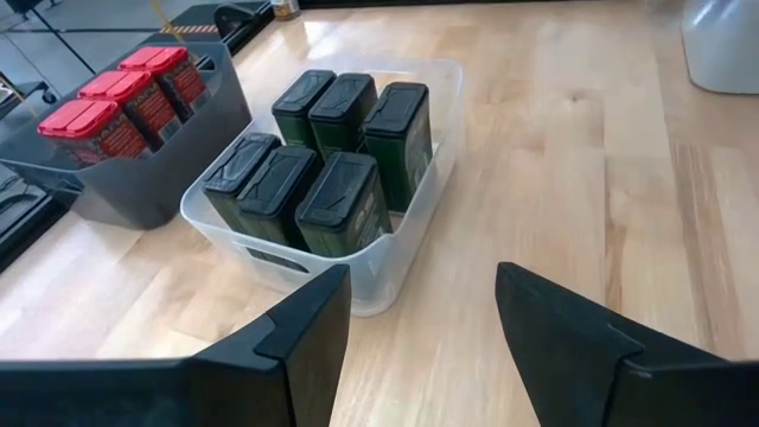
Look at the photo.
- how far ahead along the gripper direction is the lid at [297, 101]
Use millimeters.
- 201 mm
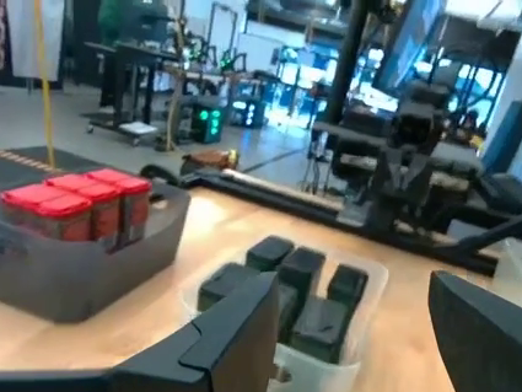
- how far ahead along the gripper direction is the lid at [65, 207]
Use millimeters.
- 248 mm
